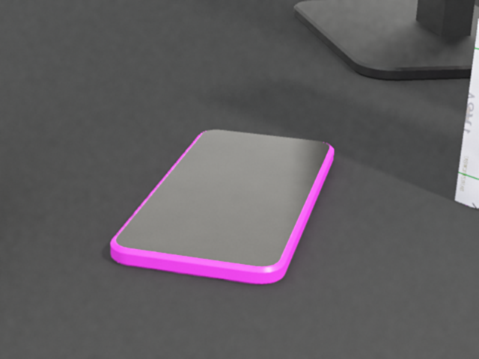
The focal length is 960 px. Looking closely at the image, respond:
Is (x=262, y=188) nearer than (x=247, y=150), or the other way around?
(x=262, y=188)

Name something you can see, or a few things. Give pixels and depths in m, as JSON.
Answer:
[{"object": "phone", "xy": [227, 208], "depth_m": 0.451}]

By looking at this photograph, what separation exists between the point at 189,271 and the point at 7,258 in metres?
0.081

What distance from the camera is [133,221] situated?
0.435 meters

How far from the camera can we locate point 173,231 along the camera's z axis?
16.80 inches

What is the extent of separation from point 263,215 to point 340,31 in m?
0.356

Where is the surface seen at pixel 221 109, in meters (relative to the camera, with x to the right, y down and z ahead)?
(-0.012, -0.044, 0.609)

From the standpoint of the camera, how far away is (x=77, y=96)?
2.047 feet

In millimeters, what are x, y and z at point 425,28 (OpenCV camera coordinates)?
(152, -124, 786)

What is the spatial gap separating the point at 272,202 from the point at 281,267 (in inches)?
2.47

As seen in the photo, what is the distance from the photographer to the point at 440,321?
1.243 feet

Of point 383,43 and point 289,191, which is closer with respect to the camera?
point 289,191

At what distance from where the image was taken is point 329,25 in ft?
2.567

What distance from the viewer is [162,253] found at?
1.335ft

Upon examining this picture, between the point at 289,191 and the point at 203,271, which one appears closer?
the point at 203,271

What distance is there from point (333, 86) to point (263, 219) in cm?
24.3

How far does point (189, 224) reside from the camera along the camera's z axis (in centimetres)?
43.4

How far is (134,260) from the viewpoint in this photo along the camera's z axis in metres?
0.410
